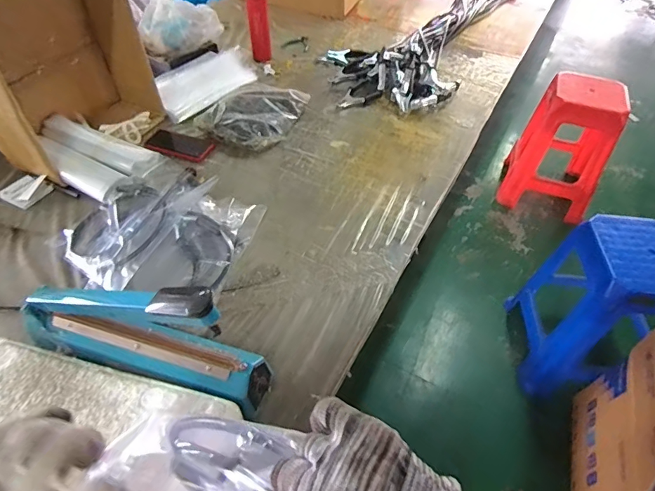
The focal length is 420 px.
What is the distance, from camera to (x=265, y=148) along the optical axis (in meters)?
1.067

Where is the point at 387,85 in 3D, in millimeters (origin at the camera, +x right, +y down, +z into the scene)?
(178, -470, 1243)

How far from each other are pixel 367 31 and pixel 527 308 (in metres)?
1.187

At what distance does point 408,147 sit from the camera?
1.109 m

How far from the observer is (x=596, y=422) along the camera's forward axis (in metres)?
1.182

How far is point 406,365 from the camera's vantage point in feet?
4.901

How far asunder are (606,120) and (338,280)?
1.542 m

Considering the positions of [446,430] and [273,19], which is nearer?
[446,430]

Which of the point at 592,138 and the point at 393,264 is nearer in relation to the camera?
the point at 393,264

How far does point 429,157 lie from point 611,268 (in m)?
0.589

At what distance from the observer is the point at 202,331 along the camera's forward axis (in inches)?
28.76

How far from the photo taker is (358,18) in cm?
169.4

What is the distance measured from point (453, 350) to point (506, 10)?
1386mm

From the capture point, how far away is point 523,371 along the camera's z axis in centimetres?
145.8

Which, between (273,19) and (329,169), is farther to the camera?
(273,19)

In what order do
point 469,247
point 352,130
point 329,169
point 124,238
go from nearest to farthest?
point 124,238 < point 329,169 < point 352,130 < point 469,247

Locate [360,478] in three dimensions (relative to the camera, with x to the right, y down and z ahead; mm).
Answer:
(16, 115, 208)

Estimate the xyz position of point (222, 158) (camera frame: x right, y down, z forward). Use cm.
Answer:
(-26.1, -21.9, 106.9)

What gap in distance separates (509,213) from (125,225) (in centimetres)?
176.4

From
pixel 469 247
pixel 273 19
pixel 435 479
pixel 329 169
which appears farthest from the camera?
pixel 469 247

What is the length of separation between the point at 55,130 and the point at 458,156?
968 mm

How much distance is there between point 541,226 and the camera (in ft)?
6.763

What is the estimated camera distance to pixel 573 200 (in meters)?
1.903
